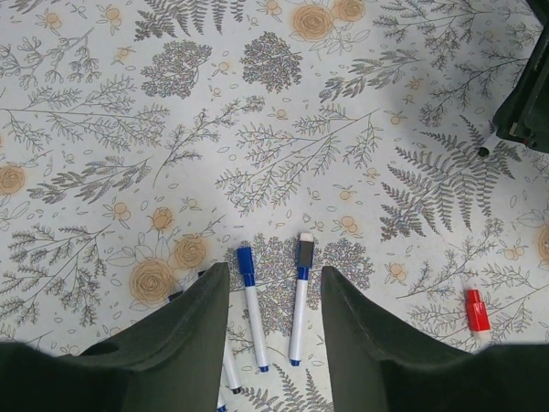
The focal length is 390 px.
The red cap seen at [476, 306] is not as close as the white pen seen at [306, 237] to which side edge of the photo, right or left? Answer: left
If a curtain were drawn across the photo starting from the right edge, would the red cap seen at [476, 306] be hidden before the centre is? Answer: yes
